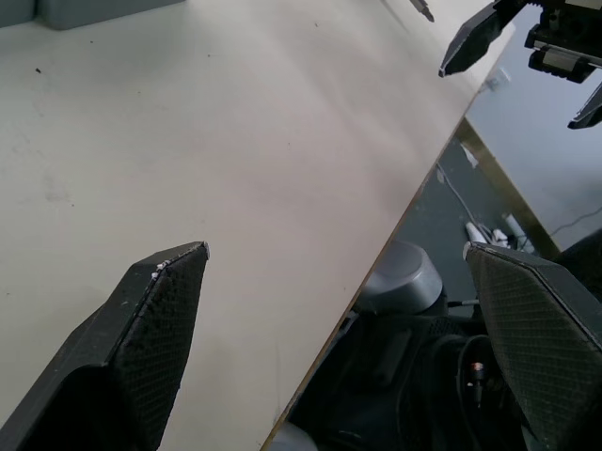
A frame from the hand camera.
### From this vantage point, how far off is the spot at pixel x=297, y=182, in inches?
7.3 inches

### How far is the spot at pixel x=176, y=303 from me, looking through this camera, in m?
0.077 metres

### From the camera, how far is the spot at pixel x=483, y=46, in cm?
24.2 centimetres

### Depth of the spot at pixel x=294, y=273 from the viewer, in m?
0.160 metres

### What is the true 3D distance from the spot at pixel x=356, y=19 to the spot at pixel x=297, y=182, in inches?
7.6 inches

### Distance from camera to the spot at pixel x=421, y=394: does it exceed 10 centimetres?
Yes

